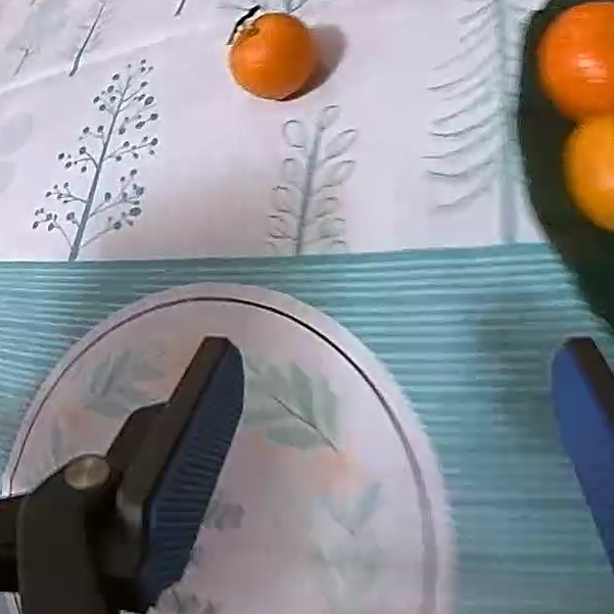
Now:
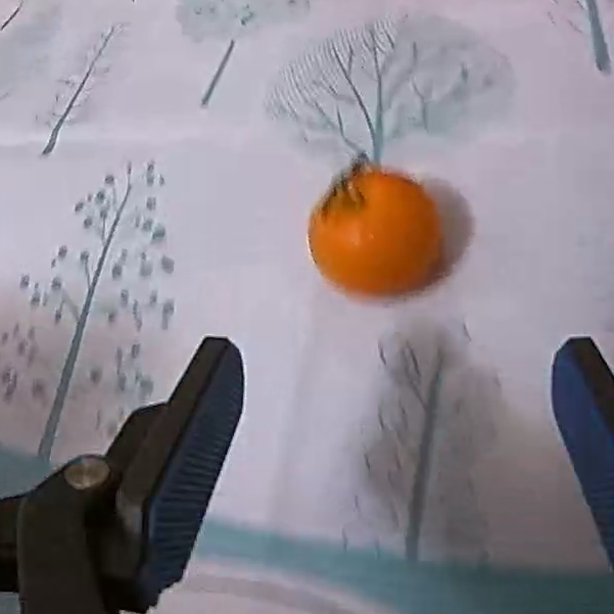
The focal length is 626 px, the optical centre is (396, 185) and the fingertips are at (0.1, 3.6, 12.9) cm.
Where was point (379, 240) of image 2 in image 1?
[271, 54]
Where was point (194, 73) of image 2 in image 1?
out of view
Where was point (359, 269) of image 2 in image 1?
[261, 76]
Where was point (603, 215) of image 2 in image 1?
[440, 22]
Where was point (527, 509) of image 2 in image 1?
[376, 210]
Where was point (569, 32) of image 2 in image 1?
out of view
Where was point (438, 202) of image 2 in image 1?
[326, 37]
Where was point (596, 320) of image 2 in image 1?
[426, 87]
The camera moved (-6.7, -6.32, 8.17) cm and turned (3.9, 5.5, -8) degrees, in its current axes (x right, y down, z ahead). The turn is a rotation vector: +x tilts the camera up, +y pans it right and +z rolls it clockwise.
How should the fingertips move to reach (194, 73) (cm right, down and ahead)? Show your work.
Same point in image 1: out of view, so can't triangulate
Depth by eye ~ 27.7 cm
Right of the camera ~ -9.4 cm
Down from the camera ~ -5.2 cm
From the fingertips = (right, down, depth) - fingertips = (-9.4, -5.2, 27.7) - (0.1, 3.6, 12.9) = (-9.5, -8.8, 14.8) cm
Between the fingers? no
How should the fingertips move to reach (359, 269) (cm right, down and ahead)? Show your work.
Same point in image 1: (261, 76)
Lens distortion: small
Without the rotation = (261, 76) rotated by (-3.9, -5.5, 8) degrees = (213, 95)
Parallax in y = 95 - 269 = -174 px
Pixels from centre = 95 - 185 = -90 px
Depth = (focal length * move down - pixels from centre * move ahead) / parallax = (626 * (-6.32) - (-90) * 8.17) / (-174) = (-3956.32 - (-735.3)) / (-174) = -3221.02 / (-174) = 18.5 cm
Right of the camera = (x - centre x) * depth / focal length = (359 - 396) * 18.5 / 626 = -1.1 cm
Down from the camera = (y - centre y) * depth / focal length = (269 - 185) * 18.5 / 626 = 2.5 cm
From the fingertips = (right, down, depth) - fingertips = (-1.1, 2.5, 18.5) - (0.1, 3.6, 12.9) = (-1.2, -1.1, 5.6) cm
Between the fingers? no
